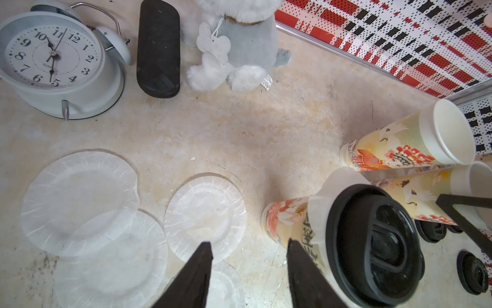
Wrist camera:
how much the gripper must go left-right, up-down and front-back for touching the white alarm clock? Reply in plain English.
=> 22.8 centimetres left, 7.9 centimetres up and 16.8 centimetres forward in the hand's frame.
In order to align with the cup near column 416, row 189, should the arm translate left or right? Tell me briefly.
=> Hmm, right.
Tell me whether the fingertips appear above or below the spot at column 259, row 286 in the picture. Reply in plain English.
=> The fingertips appear above the spot at column 259, row 286 in the picture.
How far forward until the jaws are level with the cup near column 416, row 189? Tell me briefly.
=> 15.7 centimetres or so.
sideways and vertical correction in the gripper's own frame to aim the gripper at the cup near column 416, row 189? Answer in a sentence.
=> The sideways and vertical offset from the gripper's axis to the cup near column 416, row 189 is 26.6 centimetres right and 8.6 centimetres down.
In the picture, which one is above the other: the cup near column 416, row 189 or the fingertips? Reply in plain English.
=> In the picture, the cup near column 416, row 189 is above the fingertips.
